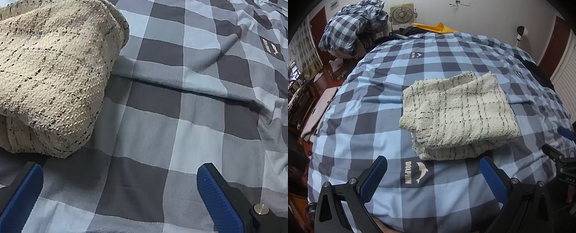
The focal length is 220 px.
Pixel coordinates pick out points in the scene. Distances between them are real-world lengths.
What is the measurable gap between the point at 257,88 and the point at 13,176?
0.431 meters

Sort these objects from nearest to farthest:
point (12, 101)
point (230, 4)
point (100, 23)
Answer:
1. point (12, 101)
2. point (100, 23)
3. point (230, 4)

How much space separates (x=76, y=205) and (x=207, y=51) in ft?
1.159

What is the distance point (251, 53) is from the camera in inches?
17.27

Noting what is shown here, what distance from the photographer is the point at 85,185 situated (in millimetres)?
232

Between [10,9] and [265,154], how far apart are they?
16.92 inches

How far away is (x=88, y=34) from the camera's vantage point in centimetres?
20.6

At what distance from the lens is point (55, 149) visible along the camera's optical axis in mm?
207

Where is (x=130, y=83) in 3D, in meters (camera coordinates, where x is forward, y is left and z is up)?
(0.321, 0.021, 0.050)

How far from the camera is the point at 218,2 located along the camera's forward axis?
0.549 meters

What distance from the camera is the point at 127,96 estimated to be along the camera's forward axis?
0.308 metres

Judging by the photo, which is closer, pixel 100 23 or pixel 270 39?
pixel 100 23

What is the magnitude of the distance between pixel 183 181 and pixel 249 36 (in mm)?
425

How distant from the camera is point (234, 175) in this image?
0.279 metres

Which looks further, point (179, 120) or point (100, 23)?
point (179, 120)

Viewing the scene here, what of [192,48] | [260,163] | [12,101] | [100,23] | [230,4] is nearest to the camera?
[12,101]

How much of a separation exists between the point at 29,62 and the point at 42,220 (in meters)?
0.172

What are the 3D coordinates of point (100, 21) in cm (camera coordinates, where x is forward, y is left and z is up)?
(22.2, 4.7, 10.7)

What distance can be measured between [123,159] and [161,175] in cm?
5.1

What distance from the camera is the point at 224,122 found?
1.060 ft

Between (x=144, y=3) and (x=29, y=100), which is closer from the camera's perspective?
(x=29, y=100)

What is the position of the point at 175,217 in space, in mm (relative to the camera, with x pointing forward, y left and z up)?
(234, -39, -120)

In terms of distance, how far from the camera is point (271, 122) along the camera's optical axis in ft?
1.120
